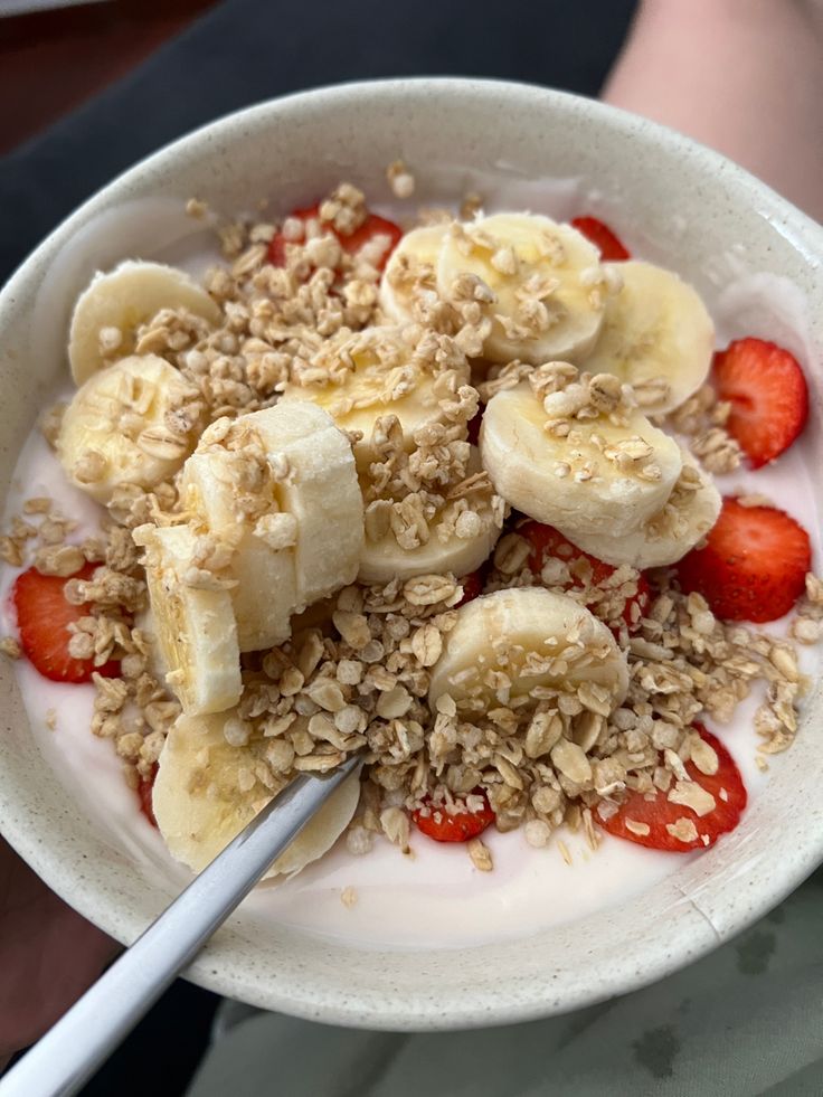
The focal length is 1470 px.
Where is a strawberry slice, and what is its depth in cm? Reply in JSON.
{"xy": [675, 812], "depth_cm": 24.4}
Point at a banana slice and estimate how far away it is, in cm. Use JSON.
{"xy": [230, 797], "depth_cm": 24.0}
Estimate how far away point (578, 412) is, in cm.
25.2
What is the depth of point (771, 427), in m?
0.273
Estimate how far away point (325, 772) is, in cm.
23.7
